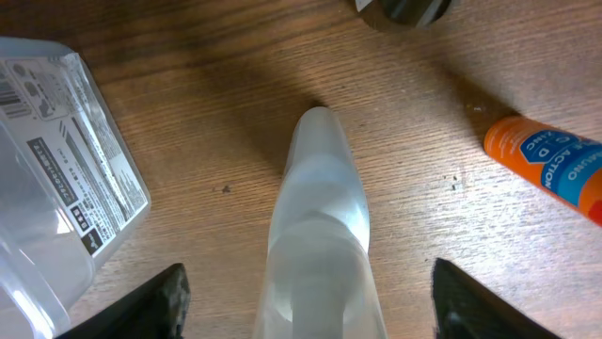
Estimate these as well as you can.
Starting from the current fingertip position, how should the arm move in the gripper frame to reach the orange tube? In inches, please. Right 4.1 inches, up 1.0 inches and forward 1.7 inches
